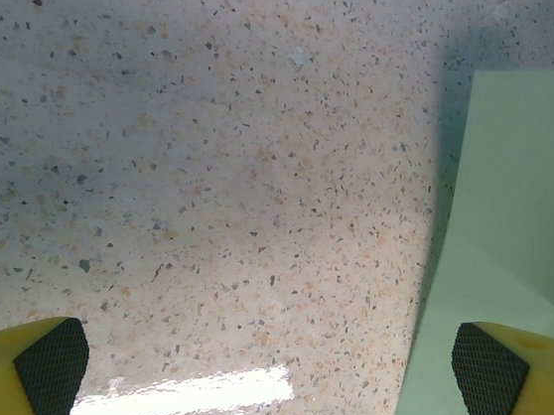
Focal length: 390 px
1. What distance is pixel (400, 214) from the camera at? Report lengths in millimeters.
200 millimeters
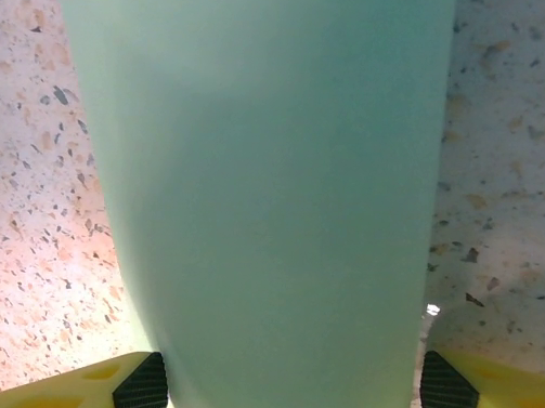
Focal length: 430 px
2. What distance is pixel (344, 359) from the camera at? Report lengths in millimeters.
92 millimeters
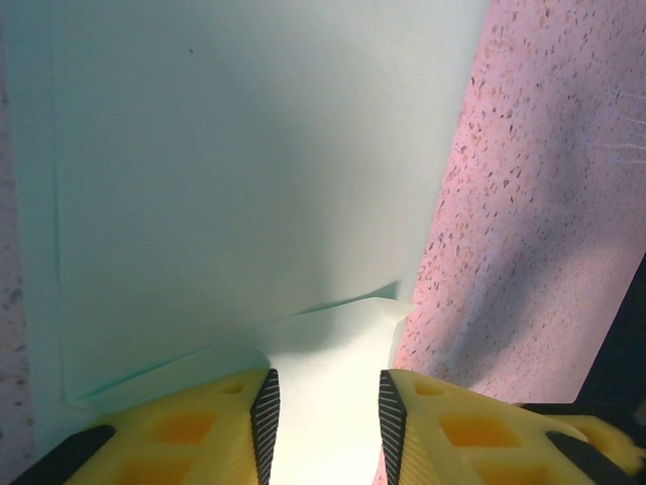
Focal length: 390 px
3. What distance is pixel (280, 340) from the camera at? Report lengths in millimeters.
91 millimeters
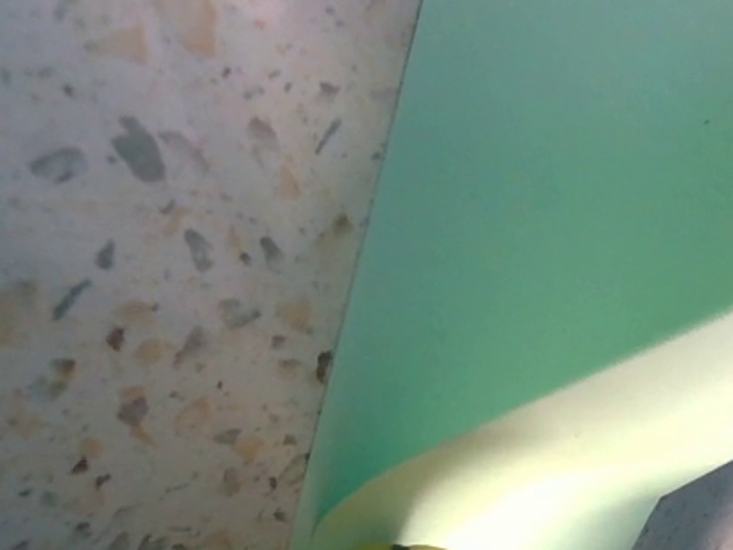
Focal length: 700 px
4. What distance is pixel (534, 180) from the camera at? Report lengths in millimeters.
86 millimeters
